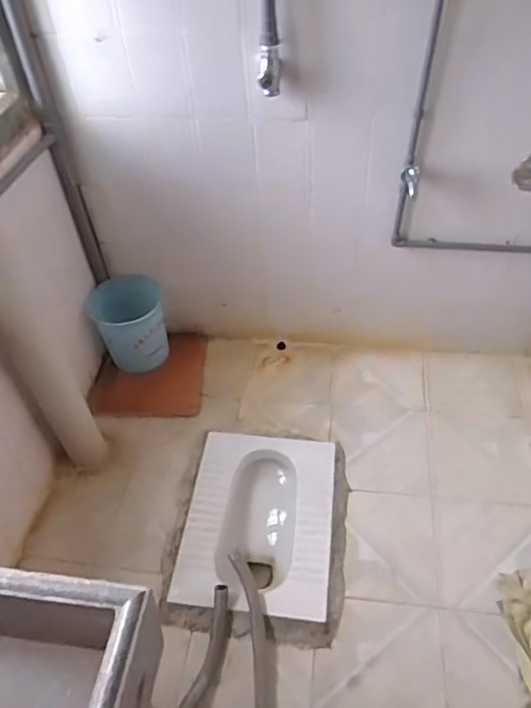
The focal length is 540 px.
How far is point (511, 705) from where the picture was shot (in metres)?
1.211

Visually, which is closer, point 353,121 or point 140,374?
point 353,121

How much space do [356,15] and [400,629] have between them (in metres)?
1.444

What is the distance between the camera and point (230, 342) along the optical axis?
2022 millimetres

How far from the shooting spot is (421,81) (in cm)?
127.6

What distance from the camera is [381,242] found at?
164.9 cm

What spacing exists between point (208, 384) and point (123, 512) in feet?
1.635

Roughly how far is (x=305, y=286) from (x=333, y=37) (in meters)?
0.774

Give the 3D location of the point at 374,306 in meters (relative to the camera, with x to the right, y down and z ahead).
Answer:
(0.363, -0.157, 1.802)

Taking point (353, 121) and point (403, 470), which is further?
point (403, 470)

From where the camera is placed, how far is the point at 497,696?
48.13 inches

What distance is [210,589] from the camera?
4.548ft

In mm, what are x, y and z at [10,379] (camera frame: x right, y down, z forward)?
(-682, 68, 1448)

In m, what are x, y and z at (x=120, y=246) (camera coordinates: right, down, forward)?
(-0.480, -0.355, 1.794)

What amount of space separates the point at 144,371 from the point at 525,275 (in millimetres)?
1267

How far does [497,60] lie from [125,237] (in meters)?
1.160

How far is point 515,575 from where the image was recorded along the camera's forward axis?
4.619 ft

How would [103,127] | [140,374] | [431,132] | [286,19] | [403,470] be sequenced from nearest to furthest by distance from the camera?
1. [286,19]
2. [431,132]
3. [103,127]
4. [403,470]
5. [140,374]

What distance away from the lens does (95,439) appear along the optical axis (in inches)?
65.13

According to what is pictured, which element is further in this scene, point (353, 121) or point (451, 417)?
point (451, 417)

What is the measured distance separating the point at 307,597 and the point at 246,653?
20.0cm

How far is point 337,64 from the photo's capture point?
1.296 meters

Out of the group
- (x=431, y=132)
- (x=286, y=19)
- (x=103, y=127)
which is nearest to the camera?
(x=286, y=19)
